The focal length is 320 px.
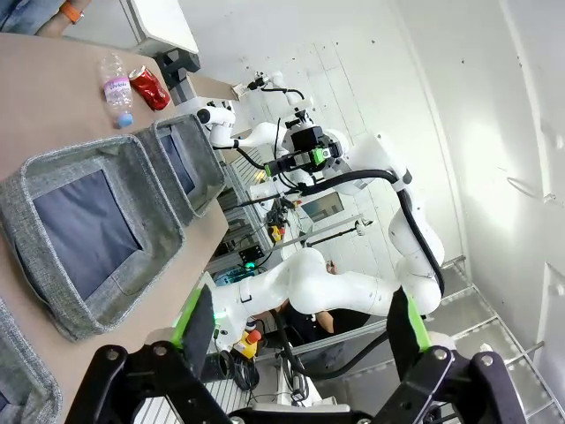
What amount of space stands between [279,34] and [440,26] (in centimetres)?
163.9

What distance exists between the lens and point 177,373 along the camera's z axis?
0.087 meters

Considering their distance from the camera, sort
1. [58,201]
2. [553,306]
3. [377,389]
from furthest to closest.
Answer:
[377,389] > [553,306] > [58,201]

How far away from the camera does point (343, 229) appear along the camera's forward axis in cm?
341.2

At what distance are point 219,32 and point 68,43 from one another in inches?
120.80

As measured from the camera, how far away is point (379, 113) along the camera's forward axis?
126.71 inches

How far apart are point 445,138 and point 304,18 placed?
2016 millimetres

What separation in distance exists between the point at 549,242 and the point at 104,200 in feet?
8.612

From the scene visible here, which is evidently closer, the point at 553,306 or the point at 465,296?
the point at 553,306

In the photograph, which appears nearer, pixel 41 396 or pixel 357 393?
pixel 41 396

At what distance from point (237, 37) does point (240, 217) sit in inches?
87.71

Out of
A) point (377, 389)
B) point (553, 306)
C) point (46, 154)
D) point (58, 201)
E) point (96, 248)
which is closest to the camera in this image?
point (46, 154)

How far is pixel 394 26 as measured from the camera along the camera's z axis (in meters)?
2.875

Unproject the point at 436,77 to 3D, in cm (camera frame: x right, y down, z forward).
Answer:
(157.1, -147.1, 287.8)

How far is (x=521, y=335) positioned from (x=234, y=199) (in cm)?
291.6

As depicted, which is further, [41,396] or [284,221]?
[284,221]

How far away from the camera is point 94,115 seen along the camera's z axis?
51.6cm

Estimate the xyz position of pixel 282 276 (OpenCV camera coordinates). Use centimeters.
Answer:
(-0.9, 16.4, 88.6)

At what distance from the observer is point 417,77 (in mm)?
3038

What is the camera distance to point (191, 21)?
2.992 m

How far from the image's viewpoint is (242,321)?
91.8 centimetres

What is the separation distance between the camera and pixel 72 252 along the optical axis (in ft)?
1.243

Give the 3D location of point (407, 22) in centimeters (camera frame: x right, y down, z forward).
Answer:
(135.0, -217.6, 293.1)
